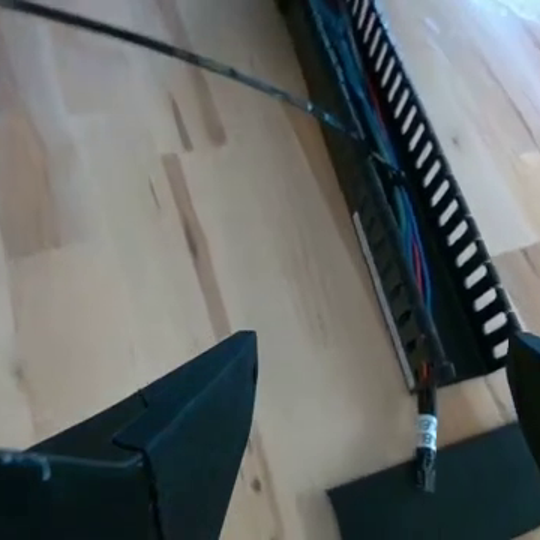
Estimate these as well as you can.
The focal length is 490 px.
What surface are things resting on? They are resting on a light wooden surface with darker brown streaks.
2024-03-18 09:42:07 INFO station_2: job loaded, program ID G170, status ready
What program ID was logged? Program ID G170
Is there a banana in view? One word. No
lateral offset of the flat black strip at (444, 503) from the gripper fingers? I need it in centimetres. right: 3.7 centimetres
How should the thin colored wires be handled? Move them gently, without pulling hard or pinching them.
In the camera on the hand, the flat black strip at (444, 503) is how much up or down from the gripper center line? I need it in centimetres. down: 12.5 centimetres
